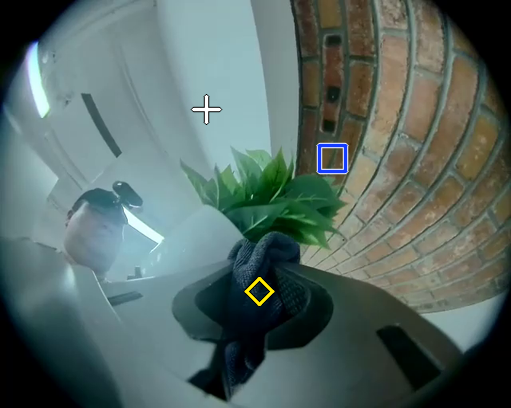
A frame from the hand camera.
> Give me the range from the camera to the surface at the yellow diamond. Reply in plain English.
From the lens, the surface at the yellow diamond is about 6 cm away.
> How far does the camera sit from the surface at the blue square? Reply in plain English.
From the viewpoint of this photo, the surface at the blue square is 28 cm away.
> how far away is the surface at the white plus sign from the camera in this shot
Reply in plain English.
In this image, the depth of the surface at the white plus sign is roughly 48 cm.
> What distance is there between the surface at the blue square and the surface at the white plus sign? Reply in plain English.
Measured point to point, the surface at the blue square and the surface at the white plus sign are 59 cm apart.
